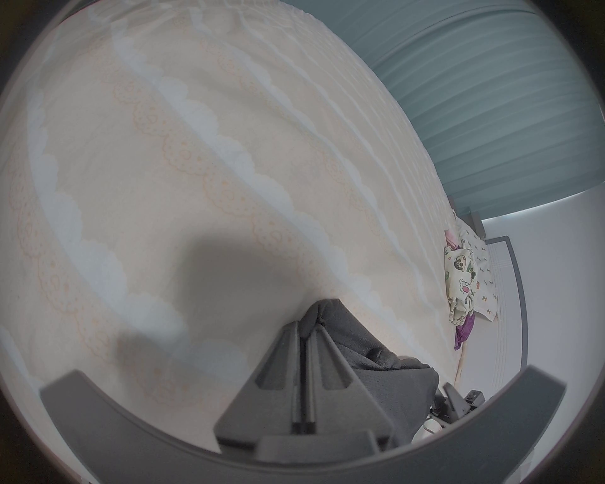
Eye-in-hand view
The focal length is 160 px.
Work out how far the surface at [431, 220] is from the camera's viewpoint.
32.2 centimeters

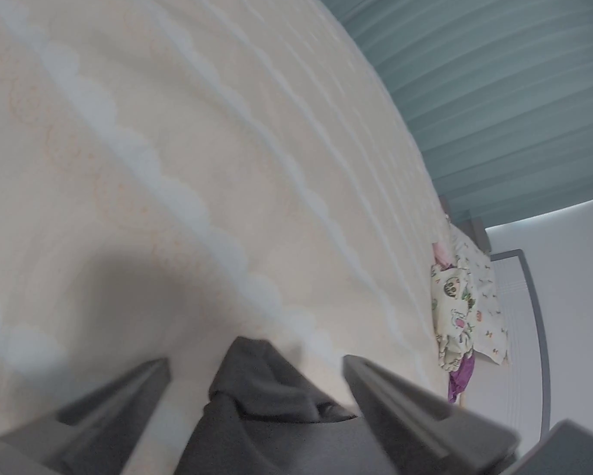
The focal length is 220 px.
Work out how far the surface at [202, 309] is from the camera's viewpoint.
7.7 centimeters

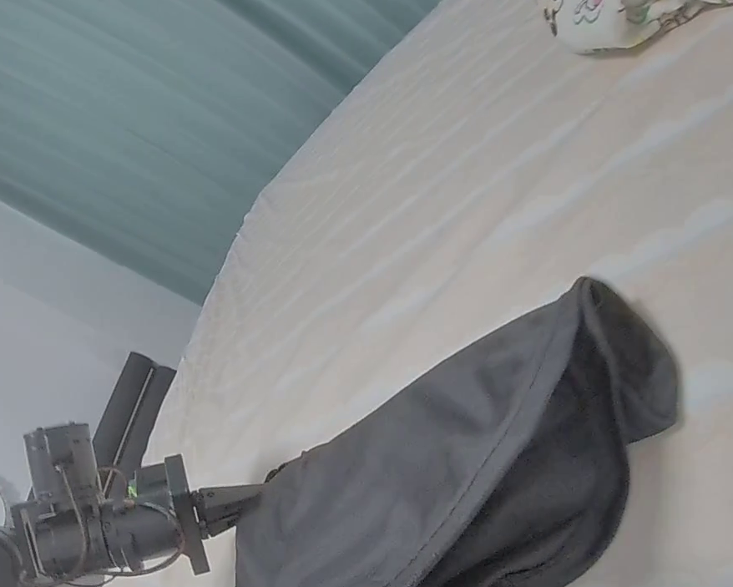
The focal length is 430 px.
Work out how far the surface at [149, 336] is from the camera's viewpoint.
242.7 centimeters

